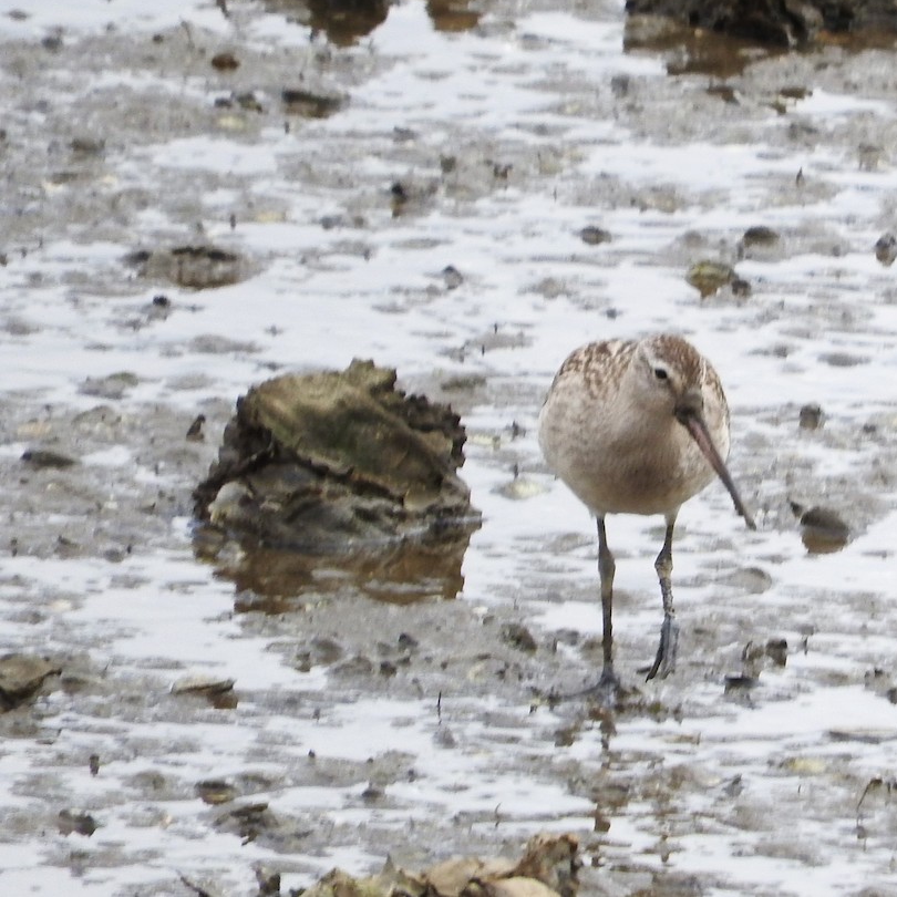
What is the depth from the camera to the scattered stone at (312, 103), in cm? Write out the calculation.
Edge pixels: (281, 97), (343, 104)
Real size across the line of sight ~ 31.8 cm
Apparent size = sqrt((343 - 281)**2 + (104 - 97)**2) = 62 px
Focal length ~ 2650 px
Distance from the camera = focal length * real size / apparent size = 2650 * 31.8 / 62 = 1359.2 cm
